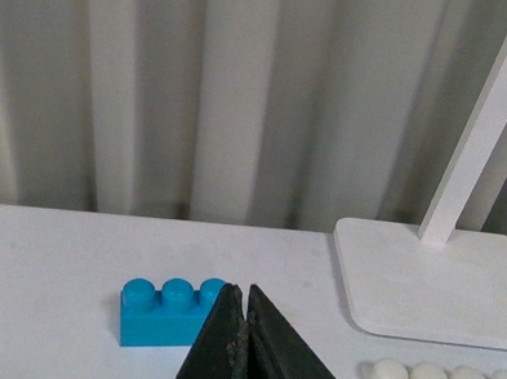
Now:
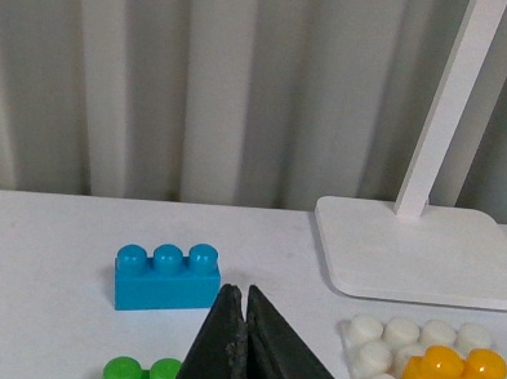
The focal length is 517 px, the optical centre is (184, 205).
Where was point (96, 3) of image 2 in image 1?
[104, 10]
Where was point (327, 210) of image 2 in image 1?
[346, 234]
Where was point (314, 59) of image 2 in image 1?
[337, 73]
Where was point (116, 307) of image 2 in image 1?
[121, 343]
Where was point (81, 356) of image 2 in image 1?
out of view
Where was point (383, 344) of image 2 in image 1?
out of view
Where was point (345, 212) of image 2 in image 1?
[365, 235]
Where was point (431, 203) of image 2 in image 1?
[459, 227]
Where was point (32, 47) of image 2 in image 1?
[37, 54]
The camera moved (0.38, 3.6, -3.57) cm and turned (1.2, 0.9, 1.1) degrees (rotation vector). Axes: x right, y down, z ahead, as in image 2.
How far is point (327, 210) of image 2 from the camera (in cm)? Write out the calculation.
Same point in image 1: (346, 234)
Lens distortion: small
Without the rotation = (346, 234) rotated by (-1.2, -0.9, -1.1) degrees = (338, 242)
Parallax in y = 242 - 210 = 32 px
Pixels from centre = 242 - 205 = 37 px
Depth = (focal length * move down - pixels from centre * move ahead) / parallax = (517 * 3.6 - 37 * (-3.57)) / 32 = (1861.2 - (-132.09)) / 32 = 1993.29 / 32 = 62.3 cm
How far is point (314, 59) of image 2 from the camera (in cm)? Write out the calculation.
Same point in image 1: (337, 73)
Lens distortion: small
Without the rotation = (337, 73) rotated by (-1.2, -0.9, -1.1) degrees = (325, 82)
Parallax in y = 82 - 59 = 23 px
Pixels from centre = 82 - 205 = -123 px
Depth = (focal length * move down - pixels from centre * move ahead) / parallax = (517 * 3.6 - (-123) * (-3.57)) / 23 = (1861.2 - 439.11) / 23 = 1422.09 / 23 = 61.8 cm
